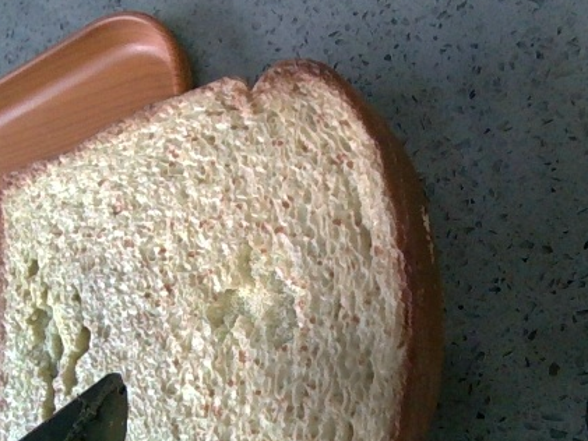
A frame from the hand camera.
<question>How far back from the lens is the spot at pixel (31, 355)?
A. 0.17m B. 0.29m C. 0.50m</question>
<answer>A</answer>
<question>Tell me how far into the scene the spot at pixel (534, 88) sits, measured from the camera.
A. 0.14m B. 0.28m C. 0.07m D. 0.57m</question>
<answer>A</answer>
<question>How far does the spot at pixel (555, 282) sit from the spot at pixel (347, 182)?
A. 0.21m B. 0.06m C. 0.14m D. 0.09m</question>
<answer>B</answer>
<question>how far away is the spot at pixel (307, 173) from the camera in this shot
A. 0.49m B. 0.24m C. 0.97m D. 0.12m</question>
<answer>D</answer>
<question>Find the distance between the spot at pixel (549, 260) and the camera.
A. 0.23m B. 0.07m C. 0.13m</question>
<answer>C</answer>
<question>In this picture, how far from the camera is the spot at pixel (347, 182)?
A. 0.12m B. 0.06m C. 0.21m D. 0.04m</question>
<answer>A</answer>
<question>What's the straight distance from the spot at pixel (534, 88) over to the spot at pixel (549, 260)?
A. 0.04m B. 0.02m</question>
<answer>A</answer>
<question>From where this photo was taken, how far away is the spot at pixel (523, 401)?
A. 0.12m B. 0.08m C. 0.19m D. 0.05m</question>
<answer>A</answer>
